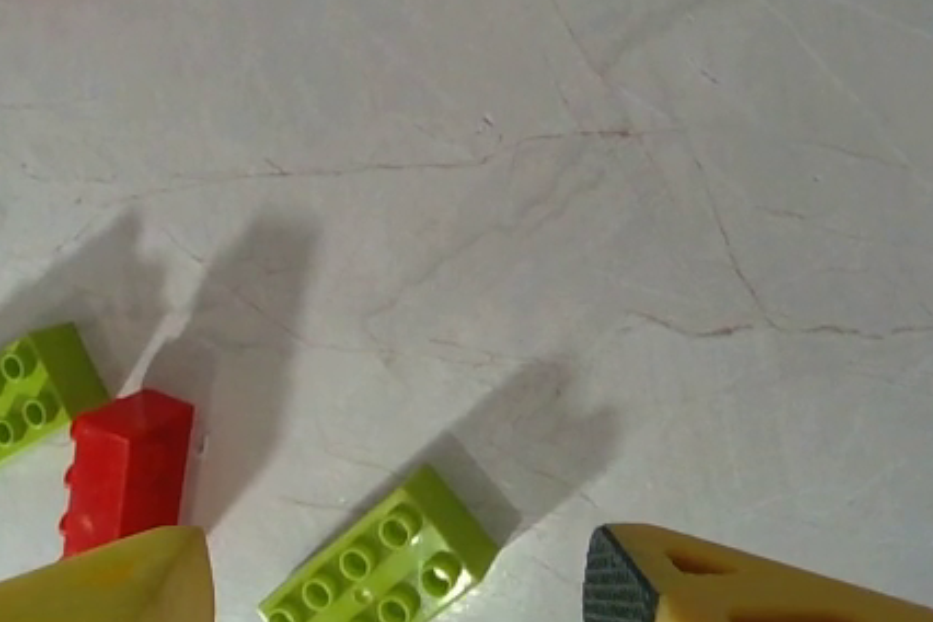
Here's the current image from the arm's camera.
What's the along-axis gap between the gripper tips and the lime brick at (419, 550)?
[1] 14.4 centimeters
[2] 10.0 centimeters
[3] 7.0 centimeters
2
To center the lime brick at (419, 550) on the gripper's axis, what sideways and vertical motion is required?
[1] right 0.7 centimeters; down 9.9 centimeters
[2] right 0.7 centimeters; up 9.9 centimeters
1
